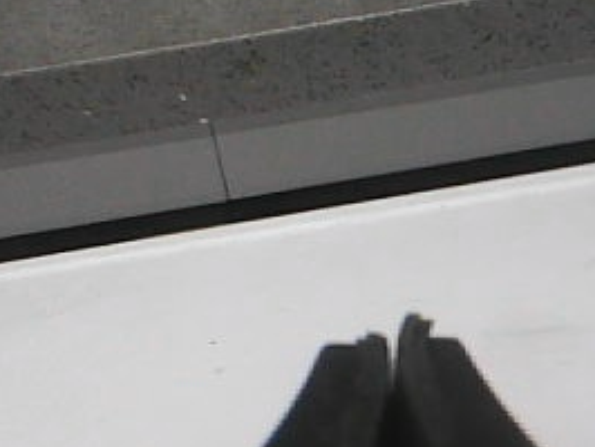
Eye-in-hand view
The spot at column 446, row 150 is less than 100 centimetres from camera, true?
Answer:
yes
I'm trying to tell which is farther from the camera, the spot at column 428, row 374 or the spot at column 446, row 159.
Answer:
the spot at column 446, row 159
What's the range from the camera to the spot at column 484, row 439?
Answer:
about 9.6 centimetres
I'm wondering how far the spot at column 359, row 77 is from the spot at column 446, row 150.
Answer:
about 6.6 centimetres
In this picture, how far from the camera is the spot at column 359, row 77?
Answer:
about 50.1 centimetres
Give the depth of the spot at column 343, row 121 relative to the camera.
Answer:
about 52.3 centimetres
